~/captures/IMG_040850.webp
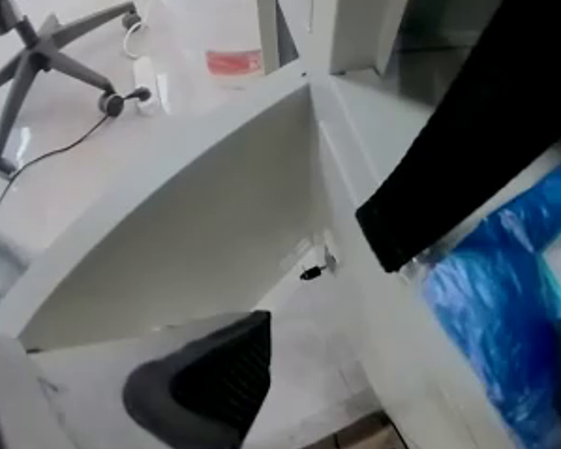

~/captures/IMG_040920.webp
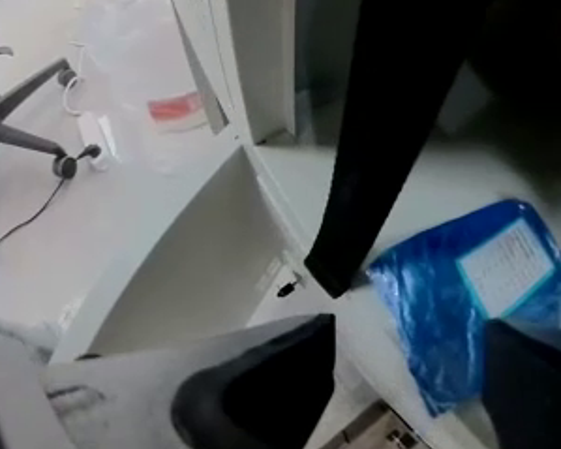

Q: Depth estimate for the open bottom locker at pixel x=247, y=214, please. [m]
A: 0.297
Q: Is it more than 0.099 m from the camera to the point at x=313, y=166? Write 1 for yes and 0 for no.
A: 1
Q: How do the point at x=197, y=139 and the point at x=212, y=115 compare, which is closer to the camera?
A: point at x=212, y=115
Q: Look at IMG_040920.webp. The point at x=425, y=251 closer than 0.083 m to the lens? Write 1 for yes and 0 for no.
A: 0
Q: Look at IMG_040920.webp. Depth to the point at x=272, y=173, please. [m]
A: 0.171
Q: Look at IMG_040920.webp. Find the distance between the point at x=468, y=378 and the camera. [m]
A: 0.110
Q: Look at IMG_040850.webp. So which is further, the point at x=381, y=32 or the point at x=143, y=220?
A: point at x=143, y=220
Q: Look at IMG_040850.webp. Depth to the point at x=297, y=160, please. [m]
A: 0.232
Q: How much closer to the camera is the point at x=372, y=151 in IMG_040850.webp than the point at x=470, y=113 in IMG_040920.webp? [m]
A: 0.072
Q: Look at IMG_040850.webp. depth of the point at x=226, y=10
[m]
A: 0.412
